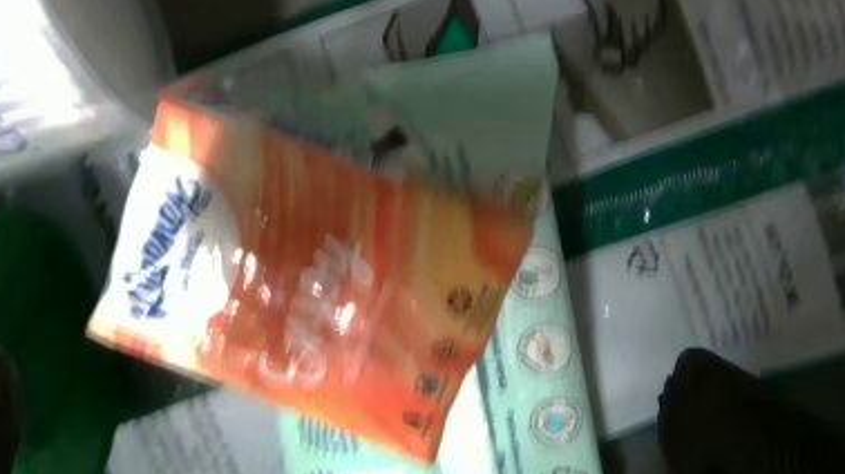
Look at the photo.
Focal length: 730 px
**The orange Kleenex pack — depth (centimetres)? Spell it out.**
Thirteen centimetres

